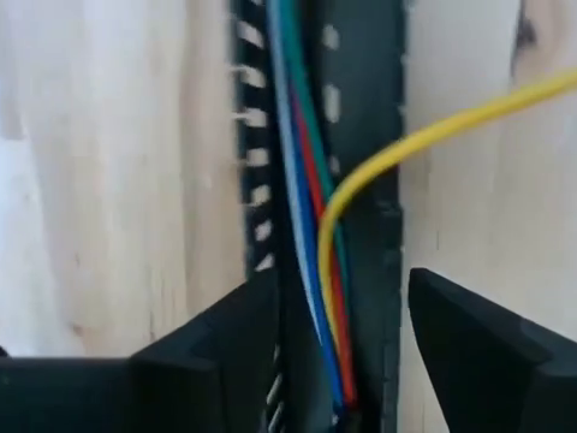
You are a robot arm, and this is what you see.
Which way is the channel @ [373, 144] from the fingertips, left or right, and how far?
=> Right: 0.7 in.
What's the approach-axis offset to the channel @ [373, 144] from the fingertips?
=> ~2.0 in.
